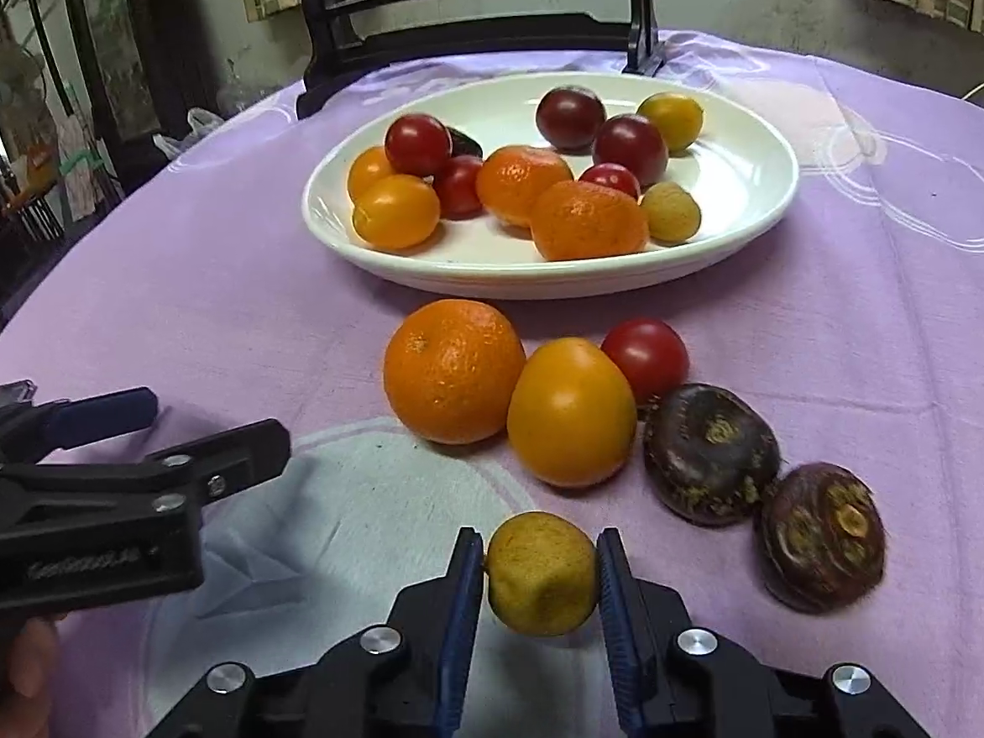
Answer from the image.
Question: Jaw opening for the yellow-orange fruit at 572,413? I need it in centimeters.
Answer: 3.5 centimeters

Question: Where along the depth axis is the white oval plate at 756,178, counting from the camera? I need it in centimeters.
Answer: 23.2 centimeters

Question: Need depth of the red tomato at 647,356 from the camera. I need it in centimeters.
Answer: 15.6 centimeters

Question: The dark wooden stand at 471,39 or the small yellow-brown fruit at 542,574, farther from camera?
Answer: the dark wooden stand

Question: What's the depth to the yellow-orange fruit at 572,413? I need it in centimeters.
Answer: 13.3 centimeters

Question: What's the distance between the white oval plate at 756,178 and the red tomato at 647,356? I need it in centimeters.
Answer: 15.2 centimeters

